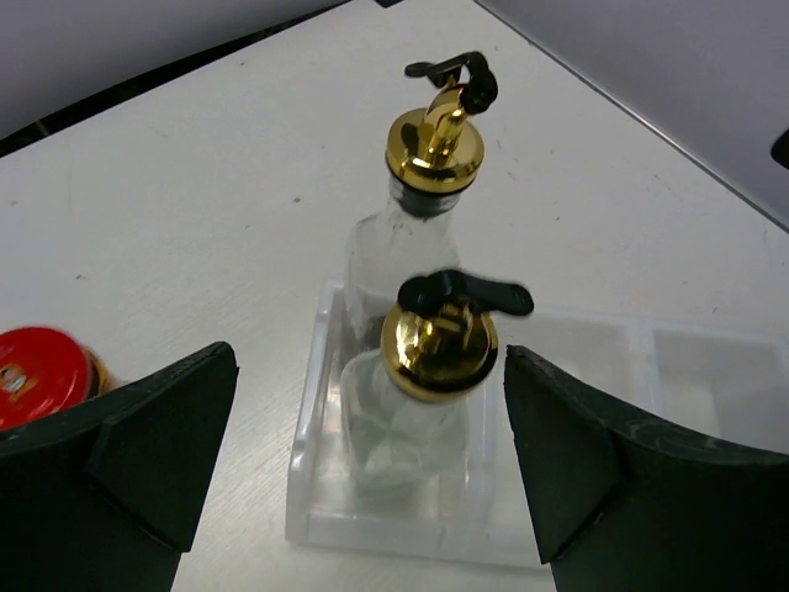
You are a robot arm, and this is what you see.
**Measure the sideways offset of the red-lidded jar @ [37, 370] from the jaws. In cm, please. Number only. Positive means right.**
-18

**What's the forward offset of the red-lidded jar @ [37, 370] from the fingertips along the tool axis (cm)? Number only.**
5

